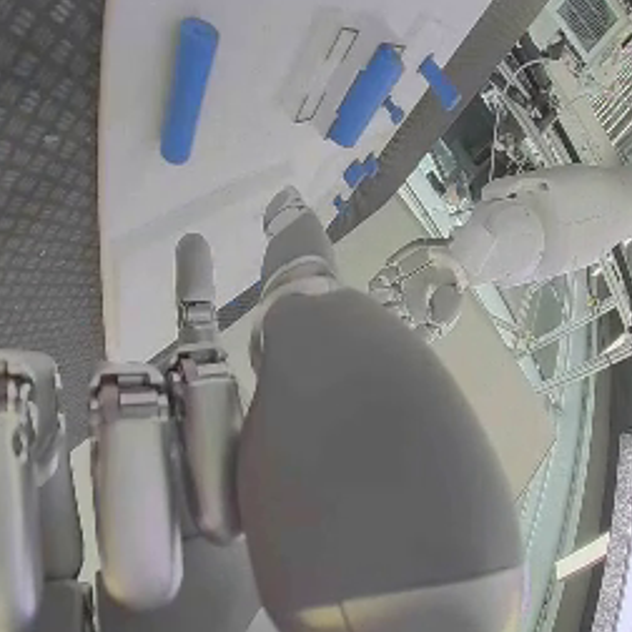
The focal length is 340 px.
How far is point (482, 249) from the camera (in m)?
0.346
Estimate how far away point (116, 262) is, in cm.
19.3
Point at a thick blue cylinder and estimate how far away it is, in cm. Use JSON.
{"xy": [194, 38], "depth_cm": 9.8}
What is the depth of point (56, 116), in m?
0.099
